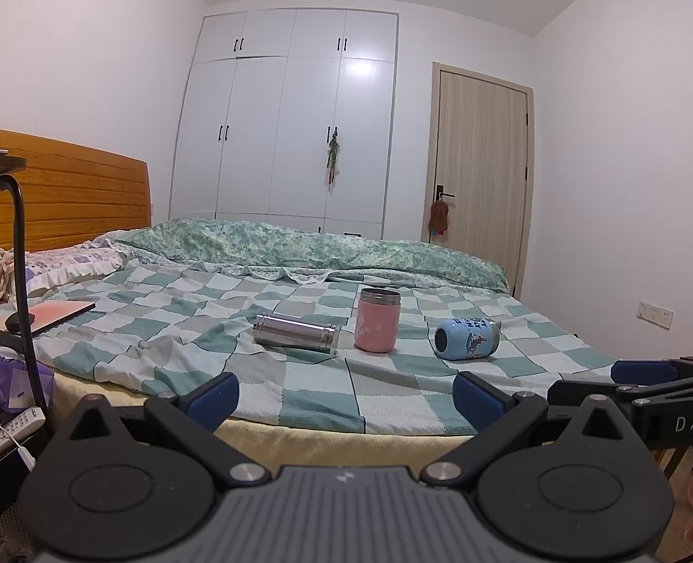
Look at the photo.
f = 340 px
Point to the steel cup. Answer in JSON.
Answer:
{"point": [296, 333]}
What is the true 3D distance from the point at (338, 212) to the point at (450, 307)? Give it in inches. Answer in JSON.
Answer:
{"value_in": 60.9}
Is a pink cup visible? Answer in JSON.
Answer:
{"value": true}
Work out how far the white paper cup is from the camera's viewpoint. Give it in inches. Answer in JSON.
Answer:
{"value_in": null}
